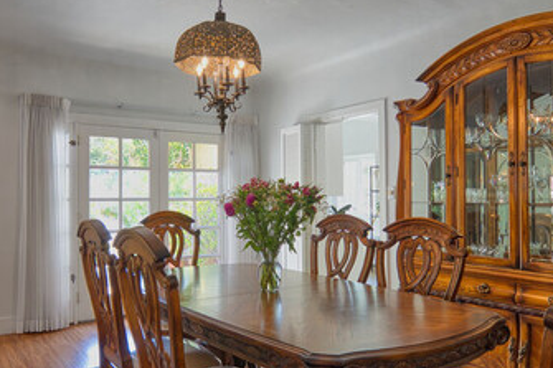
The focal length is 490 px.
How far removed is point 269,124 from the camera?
566 centimetres

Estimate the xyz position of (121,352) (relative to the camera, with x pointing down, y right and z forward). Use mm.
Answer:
(698, -648, 1976)

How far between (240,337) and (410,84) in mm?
2985

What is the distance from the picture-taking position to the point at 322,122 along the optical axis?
4.97 metres

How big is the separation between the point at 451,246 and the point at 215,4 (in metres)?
2.24

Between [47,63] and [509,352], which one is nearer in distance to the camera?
[509,352]

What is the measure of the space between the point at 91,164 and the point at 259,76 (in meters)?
2.10

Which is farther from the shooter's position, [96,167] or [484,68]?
[96,167]

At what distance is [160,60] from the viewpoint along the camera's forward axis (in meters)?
4.77

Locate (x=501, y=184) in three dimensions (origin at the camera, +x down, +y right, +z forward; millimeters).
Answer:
(1, 1315, 3144)

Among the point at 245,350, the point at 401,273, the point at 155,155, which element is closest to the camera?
the point at 245,350

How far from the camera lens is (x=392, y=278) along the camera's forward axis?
13.6 ft

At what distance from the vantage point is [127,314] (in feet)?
5.81

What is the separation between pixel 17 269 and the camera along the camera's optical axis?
13.7 feet

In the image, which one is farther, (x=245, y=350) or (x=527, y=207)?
(x=527, y=207)

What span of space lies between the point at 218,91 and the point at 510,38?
1.71m

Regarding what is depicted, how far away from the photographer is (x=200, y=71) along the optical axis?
2658 mm

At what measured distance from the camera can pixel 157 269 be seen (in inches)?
58.6

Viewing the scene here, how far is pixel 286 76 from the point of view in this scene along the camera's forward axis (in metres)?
5.40

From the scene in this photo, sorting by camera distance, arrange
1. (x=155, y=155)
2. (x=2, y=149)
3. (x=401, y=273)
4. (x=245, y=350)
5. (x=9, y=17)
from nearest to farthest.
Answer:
(x=245, y=350) → (x=401, y=273) → (x=9, y=17) → (x=2, y=149) → (x=155, y=155)

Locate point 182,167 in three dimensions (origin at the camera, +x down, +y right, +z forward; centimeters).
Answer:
(-18, -105, 530)

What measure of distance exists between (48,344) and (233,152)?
108 inches

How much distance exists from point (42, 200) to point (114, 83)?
4.59 ft
